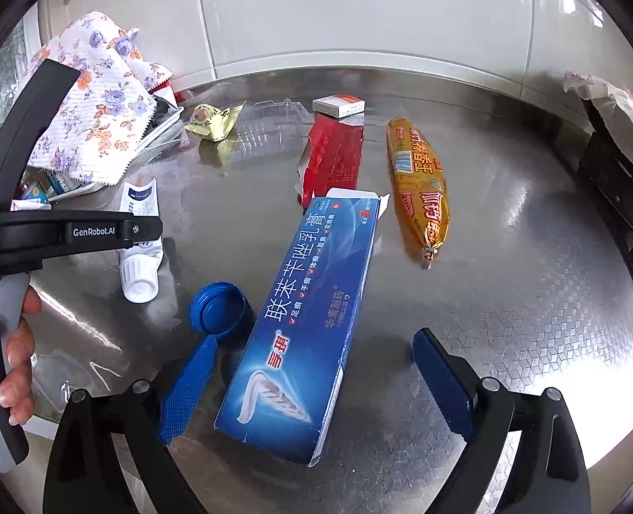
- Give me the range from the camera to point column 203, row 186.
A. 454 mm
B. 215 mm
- B.
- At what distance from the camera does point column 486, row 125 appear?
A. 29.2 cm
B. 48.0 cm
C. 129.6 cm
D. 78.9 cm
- A.
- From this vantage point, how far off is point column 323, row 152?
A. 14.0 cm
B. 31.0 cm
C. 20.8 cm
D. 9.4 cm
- C.
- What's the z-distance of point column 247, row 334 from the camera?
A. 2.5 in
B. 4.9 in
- B.
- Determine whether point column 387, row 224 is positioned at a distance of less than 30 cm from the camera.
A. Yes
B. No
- A.
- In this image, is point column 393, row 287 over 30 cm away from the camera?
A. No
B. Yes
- A.
